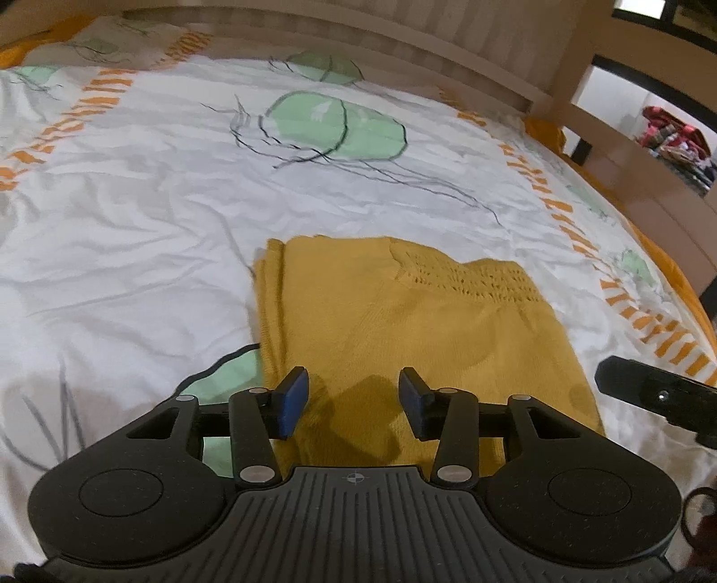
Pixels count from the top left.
Can you measure the spot at pixel (x=428, y=174) to the wooden bed rail located at (x=403, y=49)?
(A) 0.899 m
(B) 0.597 m
Answer: (A) 0.899 m
What's the distance from my viewpoint to the post located at (x=578, y=67)?
(A) 0.853 m
(B) 1.774 m
Answer: (A) 0.853 m
Give me the direct distance from the spot at pixel (x=180, y=370) to the post located at (x=578, y=67).
(A) 2.773 m
(B) 1.544 m
(C) 0.479 m
(D) 0.860 m
Answer: (B) 1.544 m
Need depth of the mustard-yellow knitted garment located at (x=403, y=323) from the camera.
(A) 0.022 m
(B) 0.045 m
(C) 0.091 m
(D) 0.187 m
Answer: (D) 0.187 m
